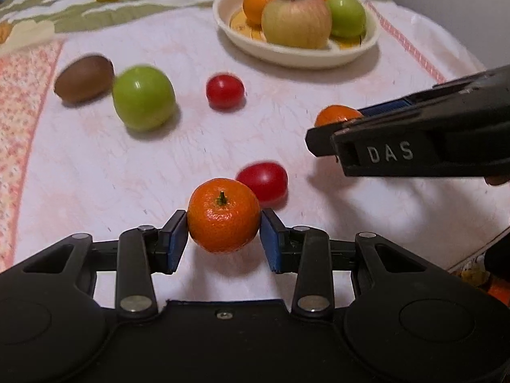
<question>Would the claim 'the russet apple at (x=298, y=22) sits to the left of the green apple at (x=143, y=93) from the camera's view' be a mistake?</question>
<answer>yes</answer>
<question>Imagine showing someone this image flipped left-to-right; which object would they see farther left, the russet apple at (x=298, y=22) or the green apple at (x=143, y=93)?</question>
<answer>the russet apple</answer>
